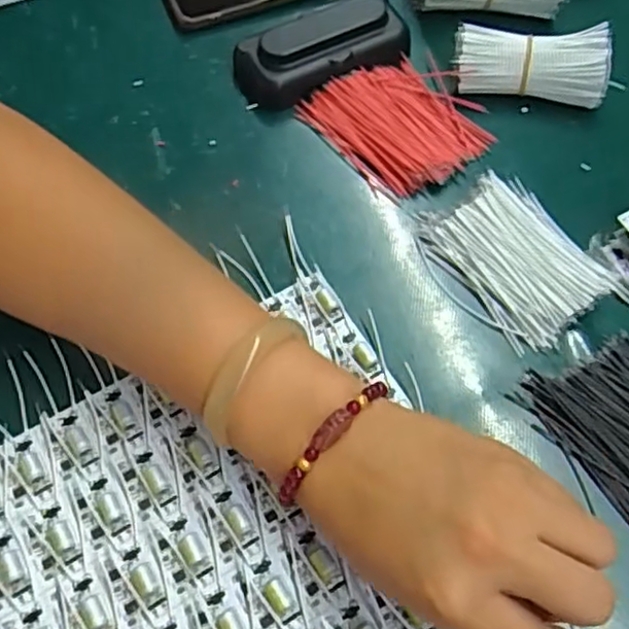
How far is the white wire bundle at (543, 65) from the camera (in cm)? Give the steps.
Opposite edges: (453, 65), (611, 63)
Physical span ≈ 9.4 cm
Apparent span = √((611 - 453)² + (65 - 63)²) = 158 px
Focal length ≈ 680 px
Depth = focal length · physical span / apparent span = 680 · 9.4 / 158 = 40.5 cm
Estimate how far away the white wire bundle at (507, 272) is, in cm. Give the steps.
Opposite edges: (423, 213), (549, 348)
Physical span ≈ 9.7 cm
Apparent span = √((549 - 423)² + (348 - 213)²) = 185 px
Depth = focal length · physical span / apparent span = 680 · 9.7 / 185 = 35.7 cm
